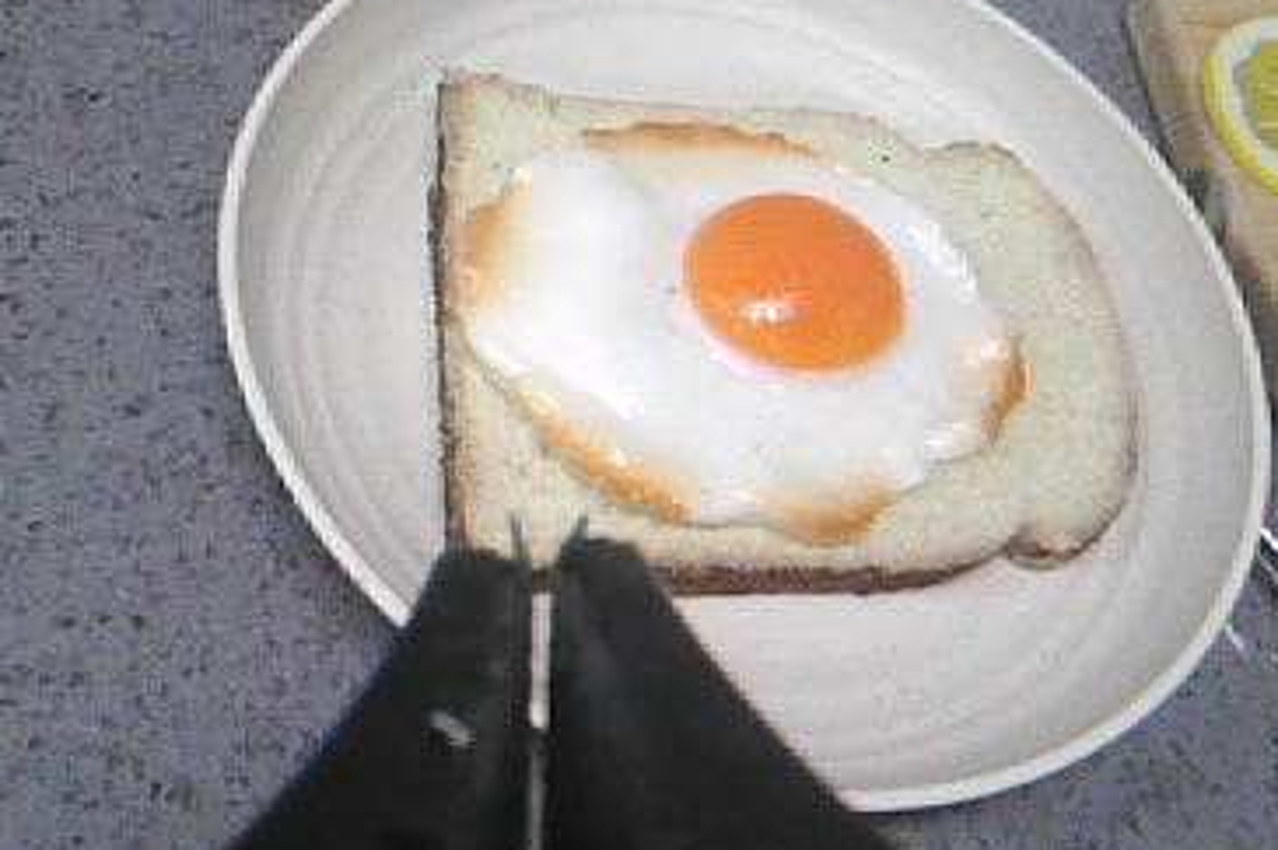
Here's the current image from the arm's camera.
**In the picture, would the sandwich be moved right or left to get to the round white plate located at column 341, row 197?**
left

**I'm curious, is the sandwich narrower than 10 cm?**
No.

